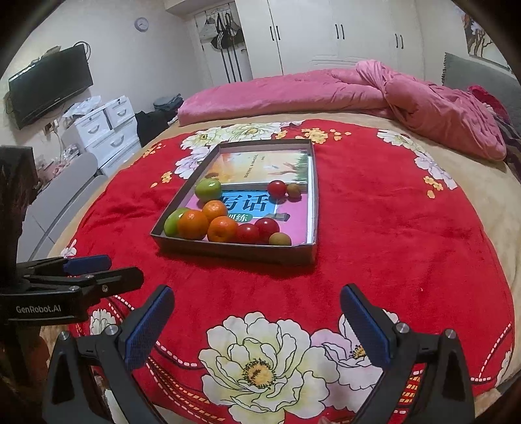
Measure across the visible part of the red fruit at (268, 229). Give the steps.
Real size ≈ 2.5 cm
Edges: (259, 232), (278, 226)
Apparent size = sqrt((278 - 259)^2 + (232 - 226)^2) = 20 px
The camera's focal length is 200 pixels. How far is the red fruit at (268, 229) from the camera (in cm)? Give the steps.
Distance = focal length * real size / apparent size = 200 * 2.5 / 20 = 25.0 cm
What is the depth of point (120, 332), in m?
0.061
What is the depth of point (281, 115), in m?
0.677
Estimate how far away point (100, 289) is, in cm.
9.8
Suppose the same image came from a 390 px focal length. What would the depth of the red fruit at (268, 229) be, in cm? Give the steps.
Distance = focal length * real size / apparent size = 390 * 2.5 / 20 = 48.8 cm
